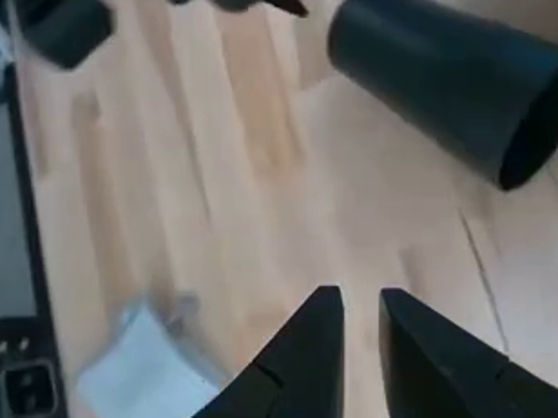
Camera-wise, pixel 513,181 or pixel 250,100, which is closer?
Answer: Pixel 513,181
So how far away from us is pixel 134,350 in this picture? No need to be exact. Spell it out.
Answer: Forty-four centimetres
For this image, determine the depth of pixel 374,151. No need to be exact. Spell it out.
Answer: Thirty-eight centimetres
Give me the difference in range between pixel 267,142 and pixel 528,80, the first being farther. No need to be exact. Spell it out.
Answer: Sixteen centimetres
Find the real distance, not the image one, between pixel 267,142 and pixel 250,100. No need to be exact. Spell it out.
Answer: Four centimetres
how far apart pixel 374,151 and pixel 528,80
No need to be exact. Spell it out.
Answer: Thirteen centimetres
